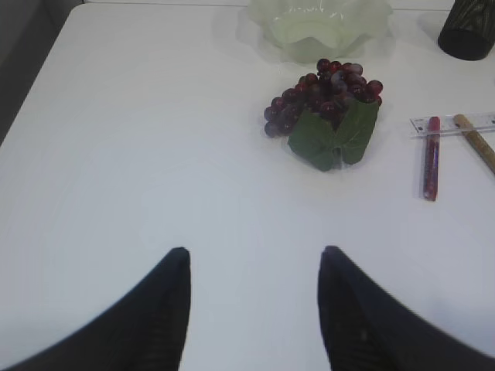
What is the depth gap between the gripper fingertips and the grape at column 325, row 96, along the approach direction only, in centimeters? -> 37.8 cm
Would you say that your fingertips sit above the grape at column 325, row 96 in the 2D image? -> no
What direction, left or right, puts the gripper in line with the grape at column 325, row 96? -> right
